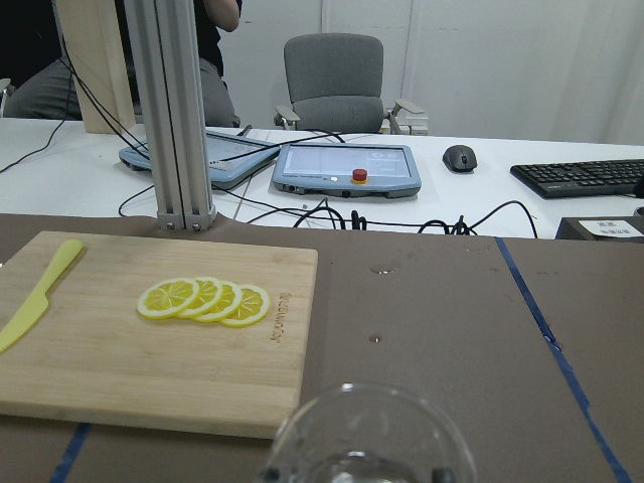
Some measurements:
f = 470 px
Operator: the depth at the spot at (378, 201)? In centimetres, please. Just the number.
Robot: 90.5
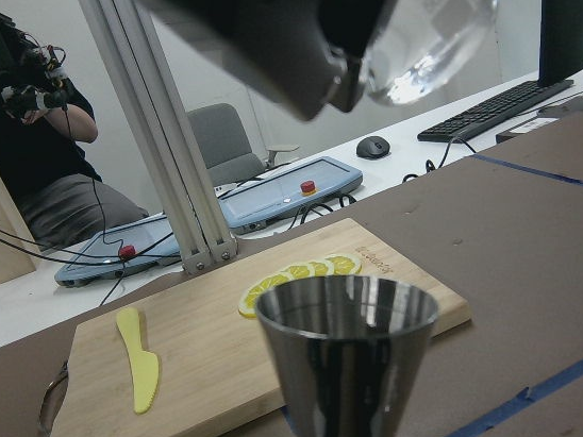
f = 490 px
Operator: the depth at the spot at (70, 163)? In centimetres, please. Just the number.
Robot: 152.4
